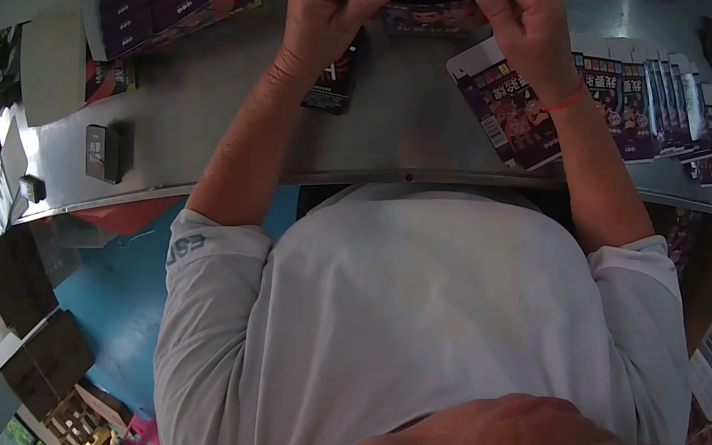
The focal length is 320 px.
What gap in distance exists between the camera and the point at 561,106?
21.0cm

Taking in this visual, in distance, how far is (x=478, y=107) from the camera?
31.2 centimetres

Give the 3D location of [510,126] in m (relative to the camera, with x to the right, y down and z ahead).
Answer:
(0.166, -0.109, 0.309)

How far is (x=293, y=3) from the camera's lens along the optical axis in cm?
20.2

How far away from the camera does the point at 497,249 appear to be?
0.21 meters

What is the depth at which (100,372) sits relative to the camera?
6.992ft

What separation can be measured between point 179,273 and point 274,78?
0.18m

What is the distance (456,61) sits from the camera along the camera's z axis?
0.981 feet

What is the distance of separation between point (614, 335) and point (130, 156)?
649 mm

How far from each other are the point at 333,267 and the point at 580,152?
229 millimetres

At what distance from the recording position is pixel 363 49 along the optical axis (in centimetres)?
30.8

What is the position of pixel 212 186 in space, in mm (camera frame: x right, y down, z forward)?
(-130, -35, 269)

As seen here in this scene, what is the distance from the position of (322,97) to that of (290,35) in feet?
0.34

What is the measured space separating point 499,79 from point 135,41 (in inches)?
15.52

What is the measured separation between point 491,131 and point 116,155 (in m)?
0.53

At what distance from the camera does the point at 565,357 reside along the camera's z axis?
154 mm

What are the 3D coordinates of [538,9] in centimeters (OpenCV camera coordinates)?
(12.2, -15.3, 15.7)

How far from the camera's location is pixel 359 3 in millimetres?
193
